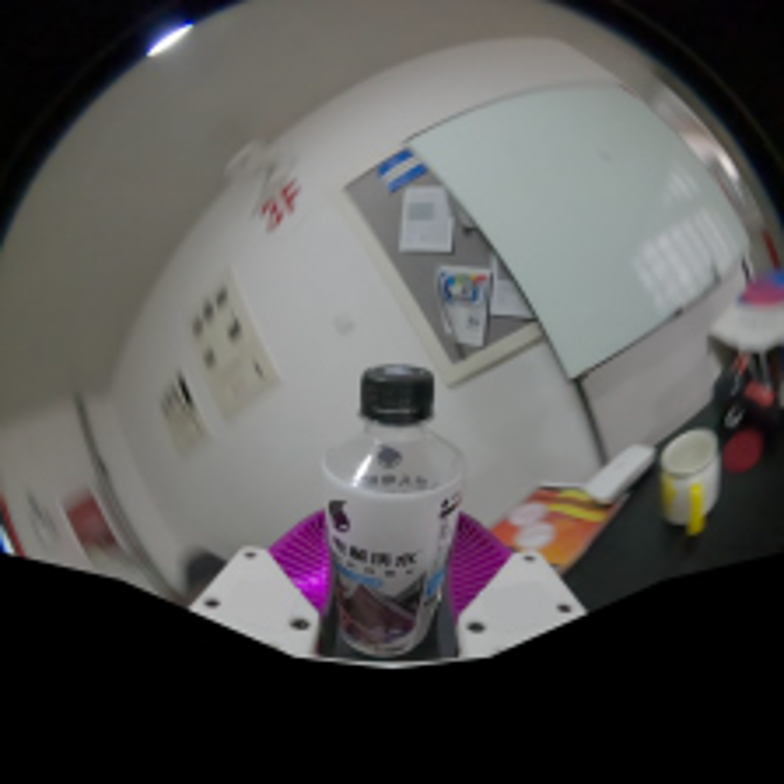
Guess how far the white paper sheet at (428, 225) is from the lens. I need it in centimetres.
about 108.8 cm
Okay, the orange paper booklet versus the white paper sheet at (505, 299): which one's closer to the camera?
the orange paper booklet
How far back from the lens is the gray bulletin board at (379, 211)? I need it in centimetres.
about 113.6 cm
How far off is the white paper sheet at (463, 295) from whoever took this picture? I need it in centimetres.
about 110.8 cm
